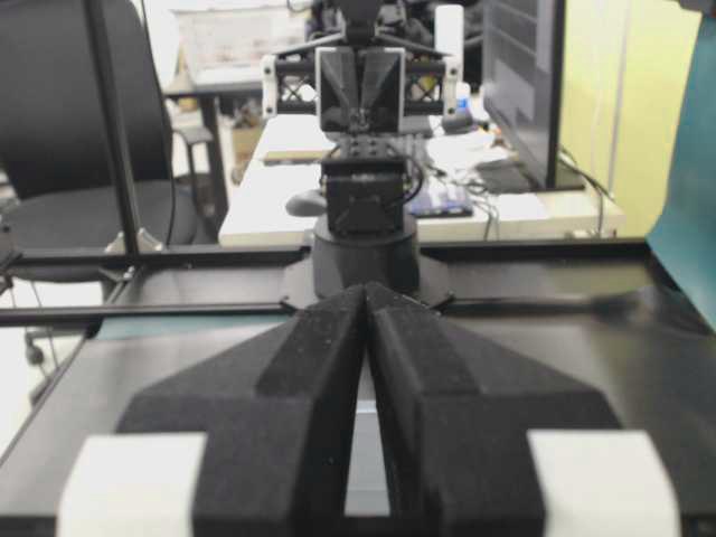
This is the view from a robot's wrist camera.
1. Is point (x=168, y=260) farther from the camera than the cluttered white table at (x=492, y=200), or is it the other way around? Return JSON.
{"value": "cluttered white table at (x=492, y=200)"}
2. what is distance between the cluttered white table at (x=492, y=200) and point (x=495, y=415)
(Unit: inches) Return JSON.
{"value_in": 42.9}
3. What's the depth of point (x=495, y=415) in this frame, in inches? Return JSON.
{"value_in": 3.2}
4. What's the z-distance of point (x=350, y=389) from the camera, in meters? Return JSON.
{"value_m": 0.129}
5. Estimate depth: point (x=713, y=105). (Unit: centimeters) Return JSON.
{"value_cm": 71.0}
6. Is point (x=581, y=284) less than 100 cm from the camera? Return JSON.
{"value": true}
